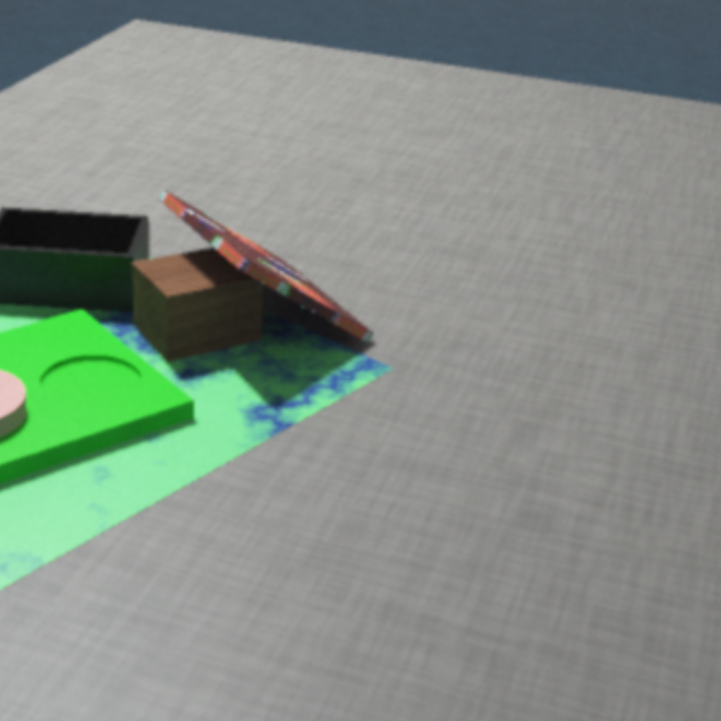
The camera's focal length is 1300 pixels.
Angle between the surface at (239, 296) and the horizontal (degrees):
90
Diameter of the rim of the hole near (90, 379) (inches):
2.0
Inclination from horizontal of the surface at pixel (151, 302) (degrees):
89
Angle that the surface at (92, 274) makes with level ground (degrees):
90
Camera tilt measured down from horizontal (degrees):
29
